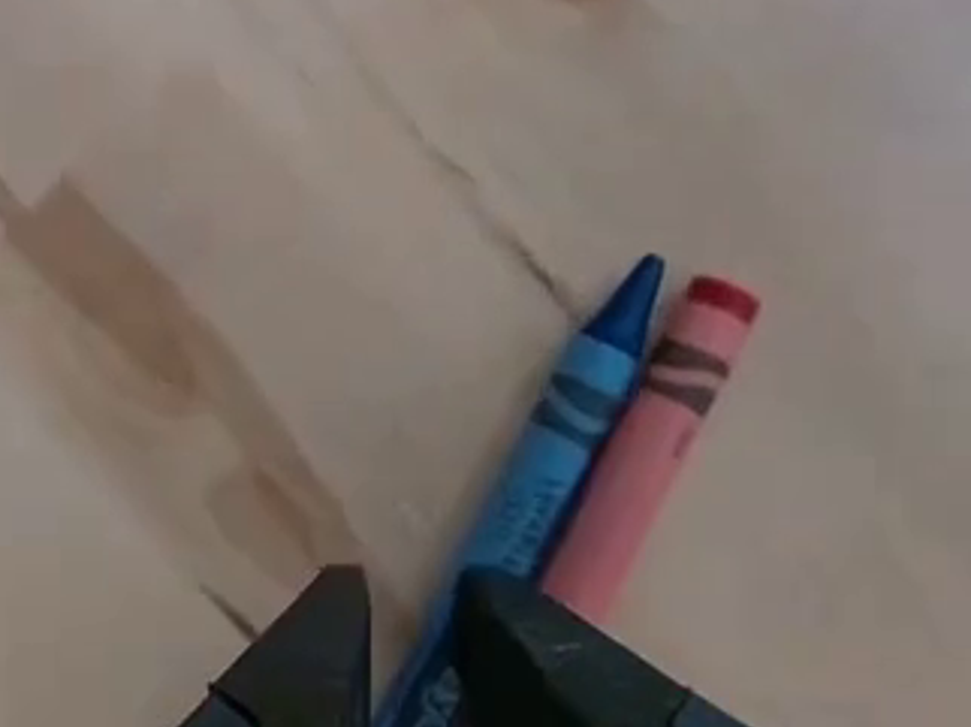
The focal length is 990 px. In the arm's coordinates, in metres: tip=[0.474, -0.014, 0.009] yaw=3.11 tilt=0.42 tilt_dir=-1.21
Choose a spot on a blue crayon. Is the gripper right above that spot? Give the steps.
Blue crayon: pixel (565, 435)
Where the gripper would land: (440, 613)
Gap right in the picture: about 0.014 m
Gap up in the picture: about 0.021 m
Picture right, in the arm's axes = (cos(yaw), sin(yaw)) = (cos(3.11), sin(3.11)) = (-1.000, 0.032)
Picture up, in the arm's axes = (-sin(yaw), cos(yaw)) = (-0.032, -1.000)
Move = gap right * picture right + gap up * picture up = 0.014 * (-1.000, 0.032) + 0.021 * (-0.032, -1.000) = (-0.015, -0.021) m
New position = tip + move = (0.474, -0.014) + (-0.015, -0.021) = (0.459, -0.035) m
Distance to move = sqrt((-0.015)^2 + (-0.021)^2) = 0.026 m
Lined up (within 0.02 m)? 0.026 >= 0.02, so no
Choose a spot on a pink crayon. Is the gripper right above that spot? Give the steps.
Pink crayon: pixel (676, 402)
Where the gripper would land: (440, 613)
Gap right in the picture: about 0.027 m
Gap up in the picture: about 0.025 m
Picture right, in the arm's axes = (cos(yaw), sin(yaw)) = (cos(3.11), sin(3.11)) = (-1.000, 0.032)
Picture up, in the arm's axes = (-sin(yaw), cos(yaw)) = (-0.032, -1.000)
Move = gap right * picture right + gap up * picture up = 0.027 * (-1.000, 0.032) + 0.025 * (-0.032, -1.000) = (-0.028, -0.024) m
New position = tip + move = (0.474, -0.014) + (-0.028, -0.024) = (0.446, -0.038) m
Distance to move = sqrt((-0.028)^2 + (-0.024)^2) = 0.037 m
Lined up (within 0.02 m)? 0.037 >= 0.02, so no
